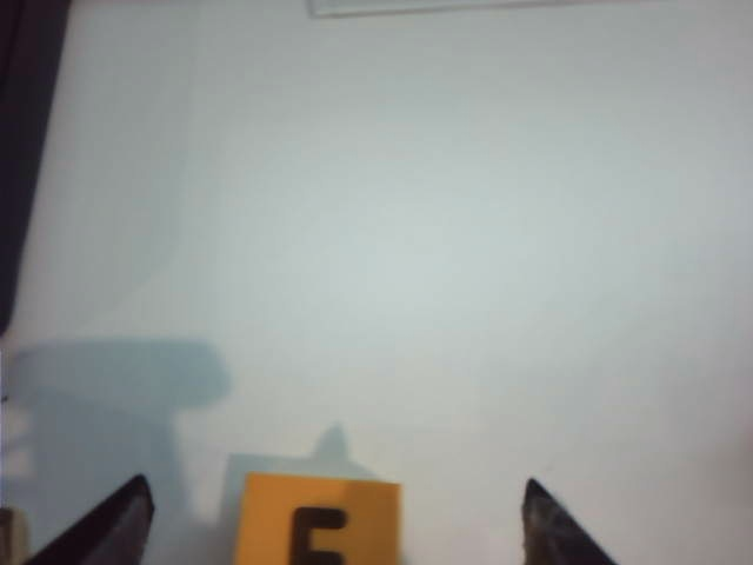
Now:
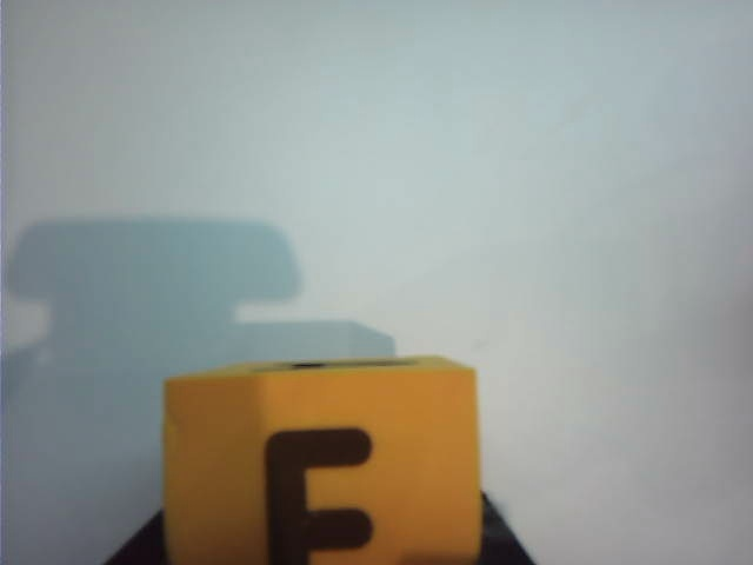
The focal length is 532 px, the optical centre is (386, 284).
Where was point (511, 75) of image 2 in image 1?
[544, 280]
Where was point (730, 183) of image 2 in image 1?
[692, 364]
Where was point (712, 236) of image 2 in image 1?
[682, 400]
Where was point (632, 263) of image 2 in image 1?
[629, 415]
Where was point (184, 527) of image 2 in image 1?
on the gripper
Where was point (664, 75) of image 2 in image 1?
[644, 289]
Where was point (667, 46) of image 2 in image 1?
[646, 270]
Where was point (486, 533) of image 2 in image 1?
on the gripper
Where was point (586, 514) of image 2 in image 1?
out of view
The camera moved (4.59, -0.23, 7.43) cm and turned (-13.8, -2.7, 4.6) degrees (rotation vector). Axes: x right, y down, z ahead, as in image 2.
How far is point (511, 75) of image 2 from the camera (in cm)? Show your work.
Match in image 1: (544, 280)
Lens distortion: small
Corrected for the turn = (544, 280) rotated by (13.8, 2.7, -4.6) degrees = (572, 133)
Shift in x = 572 - 511 = 61 px
Pixels from centre = 572 - 386 = 186 px
Depth = (focal length * move right - pixels from centre * move ahead) / shift = (532 * 4.59 - 186 * 7.43) / 61 = (2441.88 - 1381.98) / 61 = 1059.9 / 61 = 17.4 cm
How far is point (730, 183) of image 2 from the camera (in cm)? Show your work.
Match in image 1: (692, 364)
Lens distortion: small
Corrected for the turn = (692, 364) rotated by (13.8, 2.7, -4.6) degrees = (726, 209)
Shift in y = 209 - 183 = 26 px
Pixels from centre = 209 - 284 = -75 px
Depth = (focal length * move down - pixels from centre * move ahead) / shift = (532 * (-0.23) - (-75) * 7.43) / 26 = (-122.36 - (-557.25)) / 26 = 434.89 / 26 = 16.7 cm
